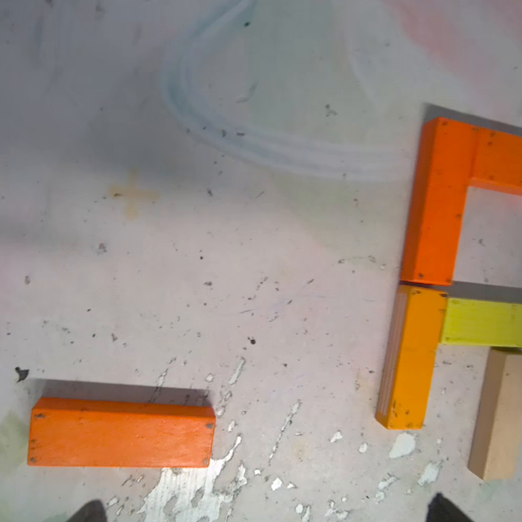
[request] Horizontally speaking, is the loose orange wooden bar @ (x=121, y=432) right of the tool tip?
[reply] No.
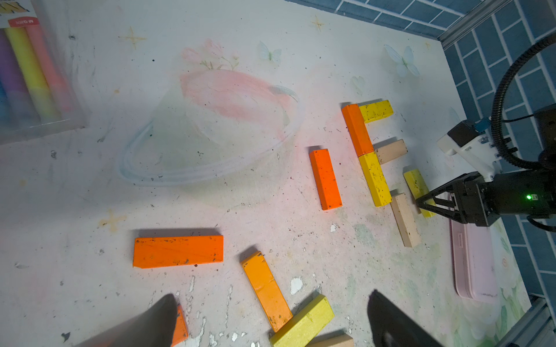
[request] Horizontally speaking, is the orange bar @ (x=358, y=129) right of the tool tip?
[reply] Yes.
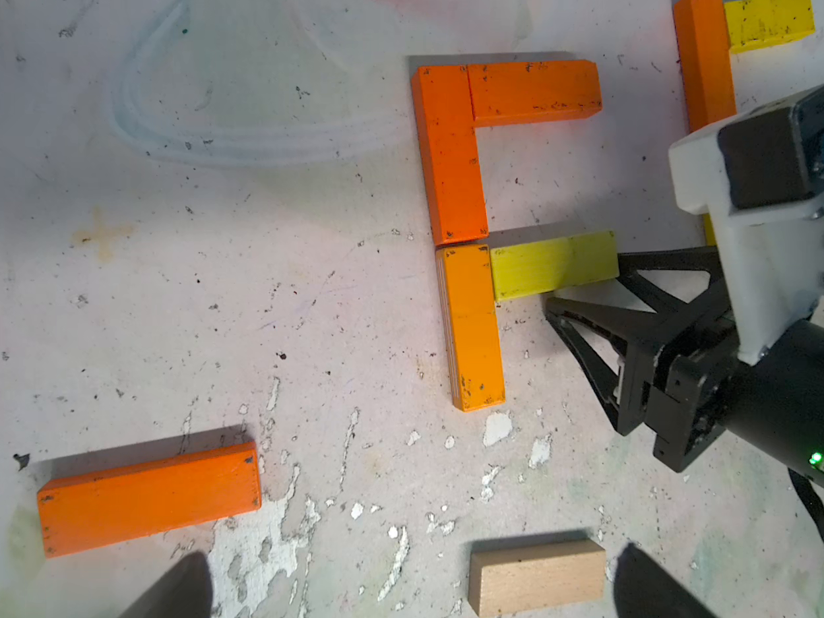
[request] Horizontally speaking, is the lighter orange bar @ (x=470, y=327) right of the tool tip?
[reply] Yes.
